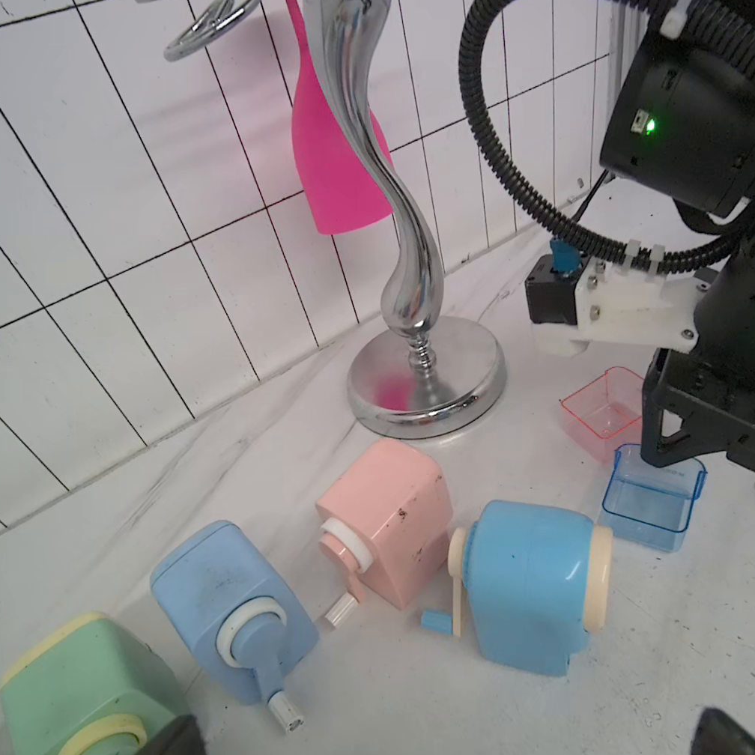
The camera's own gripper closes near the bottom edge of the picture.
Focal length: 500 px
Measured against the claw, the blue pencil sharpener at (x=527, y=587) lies right.
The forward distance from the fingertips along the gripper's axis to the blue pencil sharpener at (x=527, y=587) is eleven centimetres.
